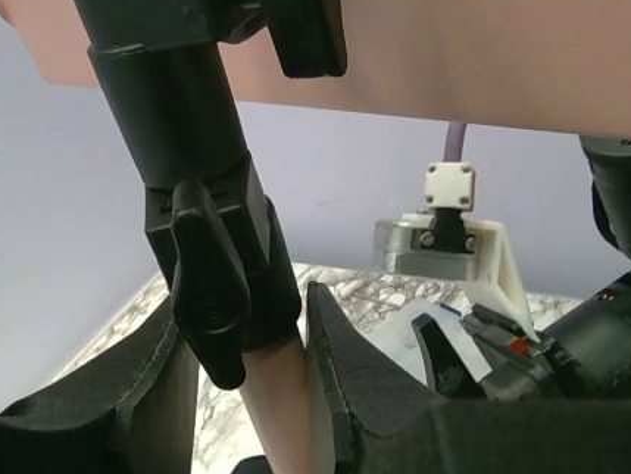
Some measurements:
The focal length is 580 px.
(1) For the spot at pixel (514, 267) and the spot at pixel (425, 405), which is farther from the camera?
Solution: spot at pixel (514, 267)
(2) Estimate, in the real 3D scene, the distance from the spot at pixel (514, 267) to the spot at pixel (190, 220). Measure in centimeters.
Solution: 18.5
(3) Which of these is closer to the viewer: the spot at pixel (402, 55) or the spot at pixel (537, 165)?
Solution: spot at pixel (402, 55)
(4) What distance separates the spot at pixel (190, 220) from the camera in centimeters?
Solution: 8.9
